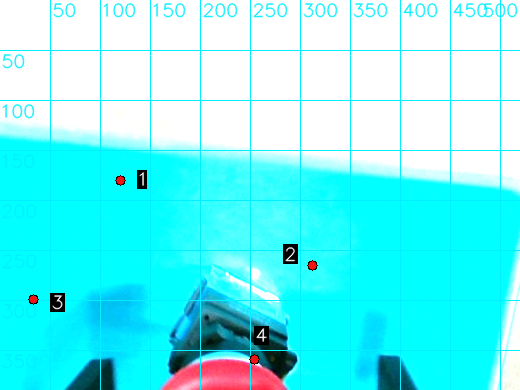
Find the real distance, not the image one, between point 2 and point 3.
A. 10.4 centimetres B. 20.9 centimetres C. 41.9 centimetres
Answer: A
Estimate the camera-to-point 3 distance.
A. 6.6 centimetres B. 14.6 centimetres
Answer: B
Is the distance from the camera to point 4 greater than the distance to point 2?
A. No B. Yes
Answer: A
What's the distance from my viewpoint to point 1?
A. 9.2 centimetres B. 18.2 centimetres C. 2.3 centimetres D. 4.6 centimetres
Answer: B
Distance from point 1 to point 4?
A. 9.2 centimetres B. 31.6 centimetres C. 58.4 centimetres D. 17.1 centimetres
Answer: A
